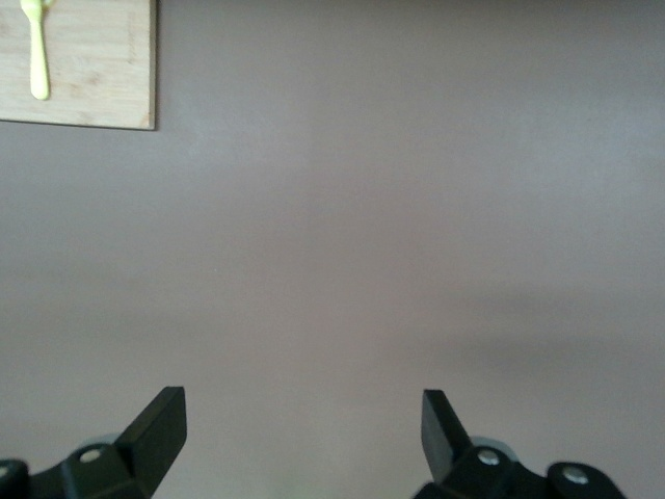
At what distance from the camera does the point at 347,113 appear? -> 0.568 meters
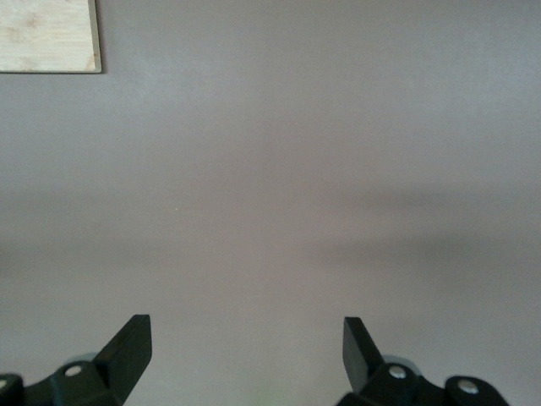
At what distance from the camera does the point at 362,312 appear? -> 0.543 meters
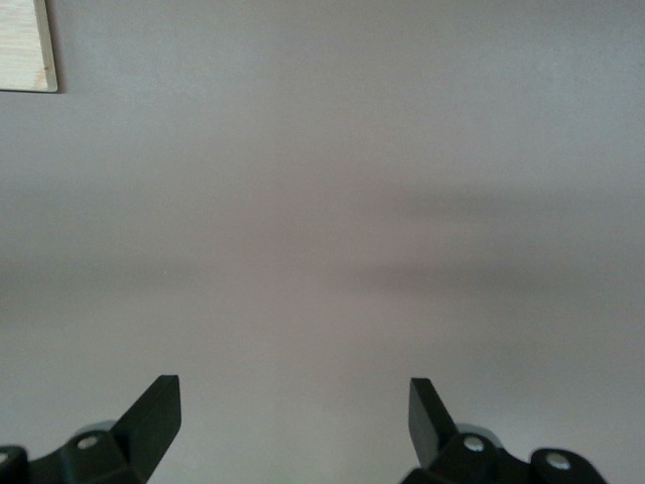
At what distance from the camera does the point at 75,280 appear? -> 0.478 meters
